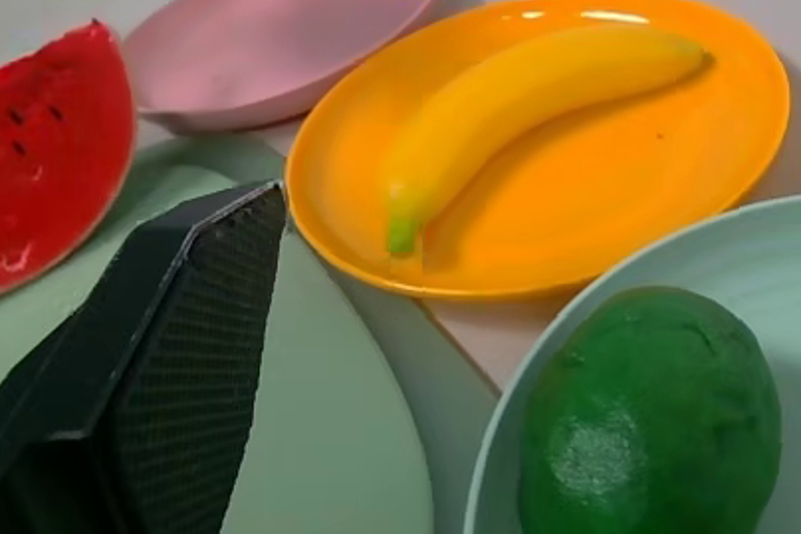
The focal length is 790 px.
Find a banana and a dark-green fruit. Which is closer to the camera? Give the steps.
Banana: pixel (550, 76), depth ≈ 31.9 cm
Dark-green fruit: pixel (651, 435), depth ≈ 15.8 cm
Comparison: 15.8 < 31.9
Answer: dark-green fruit
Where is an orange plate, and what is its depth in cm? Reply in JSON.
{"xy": [601, 181], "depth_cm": 28.9}
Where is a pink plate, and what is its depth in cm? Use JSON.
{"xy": [244, 52], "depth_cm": 46.0}
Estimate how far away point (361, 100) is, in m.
0.356
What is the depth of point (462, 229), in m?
0.282
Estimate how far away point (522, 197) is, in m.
0.291
